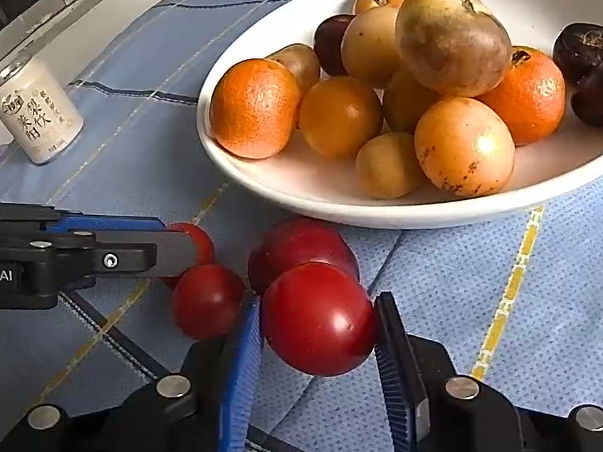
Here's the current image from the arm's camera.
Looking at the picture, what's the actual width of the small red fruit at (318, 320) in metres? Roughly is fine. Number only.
0.03
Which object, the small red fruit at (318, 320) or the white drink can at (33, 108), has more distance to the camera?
white drink can
